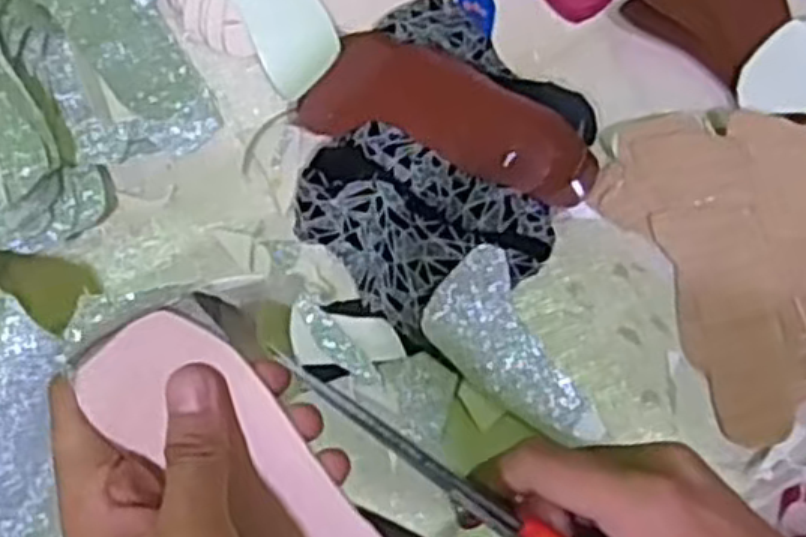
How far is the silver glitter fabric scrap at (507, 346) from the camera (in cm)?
67.9
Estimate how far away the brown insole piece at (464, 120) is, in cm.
67.9
